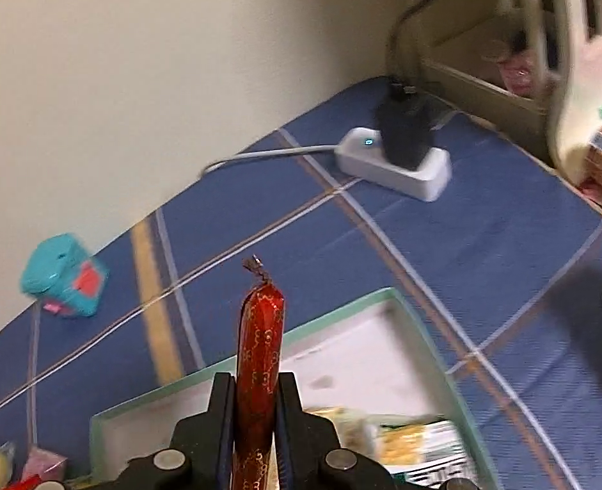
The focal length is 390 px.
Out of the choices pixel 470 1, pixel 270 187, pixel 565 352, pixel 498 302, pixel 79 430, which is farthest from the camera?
pixel 470 1

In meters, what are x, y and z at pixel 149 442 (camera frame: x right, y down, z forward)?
(-0.131, 0.175, 0.299)

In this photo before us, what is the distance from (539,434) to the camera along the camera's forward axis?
0.695 ft

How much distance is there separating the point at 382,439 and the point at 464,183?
0.27m

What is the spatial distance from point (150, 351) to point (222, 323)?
8.4 cm

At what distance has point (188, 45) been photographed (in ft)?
1.38

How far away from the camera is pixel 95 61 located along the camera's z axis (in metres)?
0.38

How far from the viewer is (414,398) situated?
0.857 ft

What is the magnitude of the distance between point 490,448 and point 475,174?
0.856 feet

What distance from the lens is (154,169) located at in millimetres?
494

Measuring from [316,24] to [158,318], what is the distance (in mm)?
422

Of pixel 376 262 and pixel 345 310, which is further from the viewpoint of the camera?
pixel 376 262

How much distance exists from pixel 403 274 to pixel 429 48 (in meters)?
0.38

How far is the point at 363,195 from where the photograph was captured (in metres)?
0.41

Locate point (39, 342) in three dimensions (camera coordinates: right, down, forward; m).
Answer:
(-0.353, 0.128, 0.439)

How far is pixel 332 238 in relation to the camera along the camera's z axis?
381 mm

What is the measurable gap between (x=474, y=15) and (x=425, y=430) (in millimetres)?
635

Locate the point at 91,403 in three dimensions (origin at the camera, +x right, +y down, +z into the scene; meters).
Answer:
(-0.218, 0.165, 0.347)

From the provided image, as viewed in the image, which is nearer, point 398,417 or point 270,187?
point 398,417

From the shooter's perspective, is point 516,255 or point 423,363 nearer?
point 423,363

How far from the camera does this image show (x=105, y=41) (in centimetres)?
37.2

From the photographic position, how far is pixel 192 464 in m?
0.07

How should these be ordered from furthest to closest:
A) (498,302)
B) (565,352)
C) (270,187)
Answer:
(270,187)
(498,302)
(565,352)
